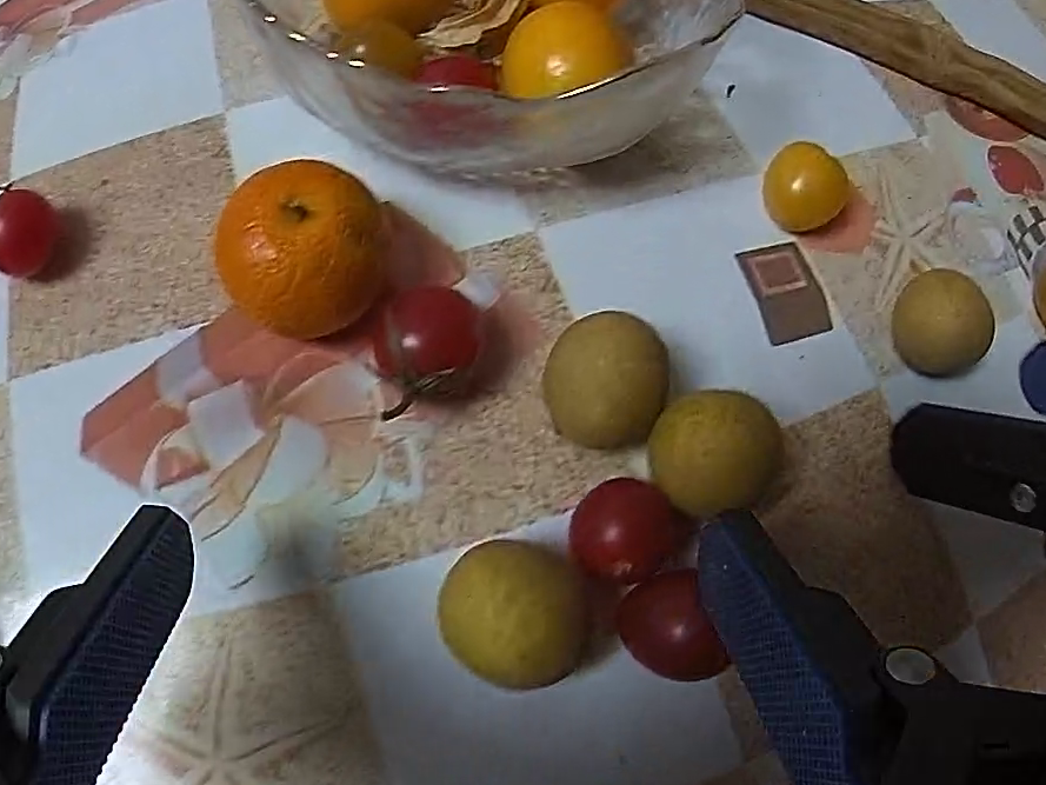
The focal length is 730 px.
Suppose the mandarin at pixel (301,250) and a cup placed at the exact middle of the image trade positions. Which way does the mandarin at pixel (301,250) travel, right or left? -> right
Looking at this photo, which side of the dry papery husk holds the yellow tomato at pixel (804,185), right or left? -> right
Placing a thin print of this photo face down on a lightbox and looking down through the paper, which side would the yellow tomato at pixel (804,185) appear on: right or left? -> left
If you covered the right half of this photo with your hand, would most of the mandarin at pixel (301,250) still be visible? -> yes
